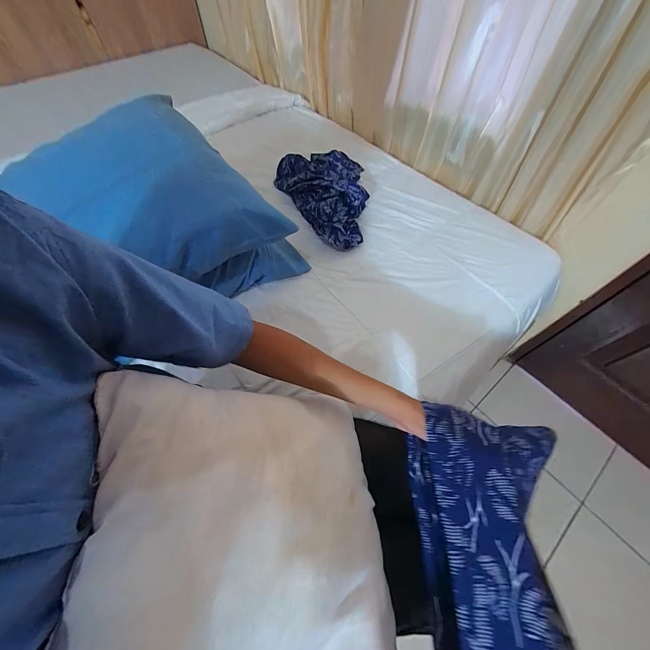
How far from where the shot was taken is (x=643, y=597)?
806mm

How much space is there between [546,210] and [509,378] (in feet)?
2.284

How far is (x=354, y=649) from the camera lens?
10.71 inches

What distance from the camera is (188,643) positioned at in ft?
0.631

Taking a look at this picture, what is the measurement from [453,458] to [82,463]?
1.186 feet

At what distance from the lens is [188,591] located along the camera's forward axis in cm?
20.4

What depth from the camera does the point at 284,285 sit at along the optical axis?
69.5cm

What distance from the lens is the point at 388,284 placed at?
0.705 meters

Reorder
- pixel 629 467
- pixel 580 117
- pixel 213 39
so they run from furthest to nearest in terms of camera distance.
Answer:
pixel 213 39, pixel 629 467, pixel 580 117

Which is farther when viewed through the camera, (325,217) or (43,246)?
(325,217)

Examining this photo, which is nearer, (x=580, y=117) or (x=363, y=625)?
(x=363, y=625)

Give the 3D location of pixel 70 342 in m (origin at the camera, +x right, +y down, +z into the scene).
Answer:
(-0.167, 0.011, 0.189)

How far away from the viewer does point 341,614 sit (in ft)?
0.893

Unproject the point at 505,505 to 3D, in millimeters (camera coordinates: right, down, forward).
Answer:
(198, 197, 314)

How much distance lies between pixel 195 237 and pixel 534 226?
846 mm

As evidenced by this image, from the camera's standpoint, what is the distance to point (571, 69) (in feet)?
1.848

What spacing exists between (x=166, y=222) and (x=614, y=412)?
1.405m

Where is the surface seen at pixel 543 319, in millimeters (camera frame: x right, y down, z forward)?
(721, -17, 947)

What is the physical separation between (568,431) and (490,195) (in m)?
0.932

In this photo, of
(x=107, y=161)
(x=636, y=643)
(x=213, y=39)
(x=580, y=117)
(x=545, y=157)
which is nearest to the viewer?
(x=107, y=161)

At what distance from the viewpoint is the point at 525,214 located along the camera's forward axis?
2.579 feet

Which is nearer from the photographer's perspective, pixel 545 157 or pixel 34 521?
pixel 34 521

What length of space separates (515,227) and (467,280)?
274 mm
